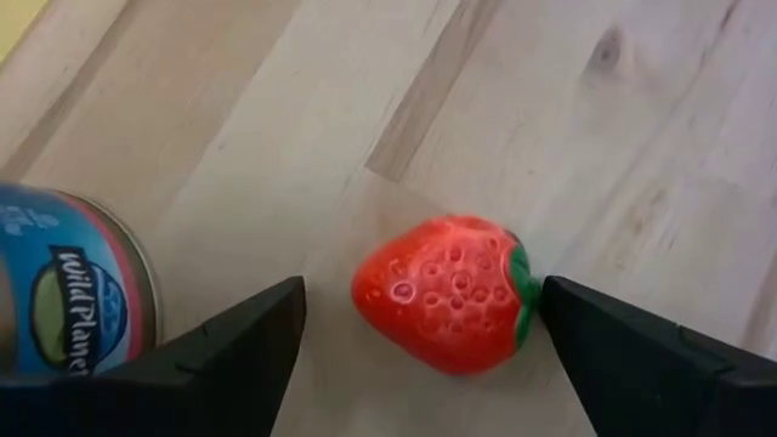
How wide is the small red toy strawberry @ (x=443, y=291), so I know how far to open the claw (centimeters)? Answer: 4.0 centimeters.
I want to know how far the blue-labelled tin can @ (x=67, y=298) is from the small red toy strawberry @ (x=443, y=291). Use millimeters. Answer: 82 millimeters.
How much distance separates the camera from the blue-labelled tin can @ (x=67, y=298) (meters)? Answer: 0.084 meters.
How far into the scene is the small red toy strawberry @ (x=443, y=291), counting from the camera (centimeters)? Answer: 9.2 centimeters.
